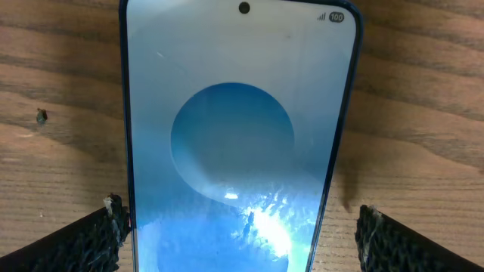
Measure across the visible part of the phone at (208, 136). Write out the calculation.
Physical size ≈ 7.6 cm
Edge pixels: (126, 136), (340, 136)
Size in the image = 340 − 126 = 214 px
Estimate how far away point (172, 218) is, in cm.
9.5
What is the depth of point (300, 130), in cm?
8.6
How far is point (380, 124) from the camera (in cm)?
9.6
